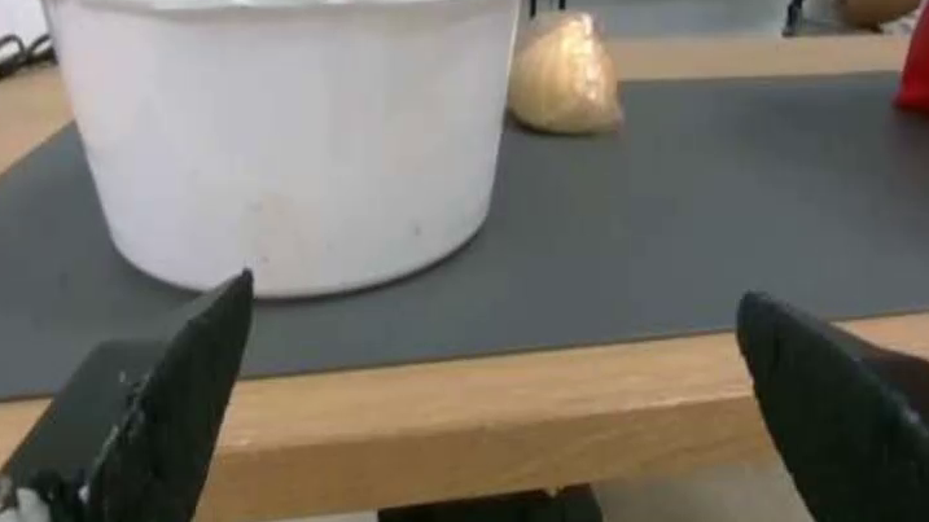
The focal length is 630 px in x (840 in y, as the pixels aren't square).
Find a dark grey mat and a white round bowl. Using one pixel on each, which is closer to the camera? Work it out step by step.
Dark grey mat: pixel (730, 206), depth ≈ 35.3 cm
White round bowl: pixel (275, 117), depth ≈ 22.5 cm
Depths: 22.5 < 35.3
Closer: white round bowl
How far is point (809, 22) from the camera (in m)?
2.11
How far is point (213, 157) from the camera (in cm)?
23.1
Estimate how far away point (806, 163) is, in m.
0.41
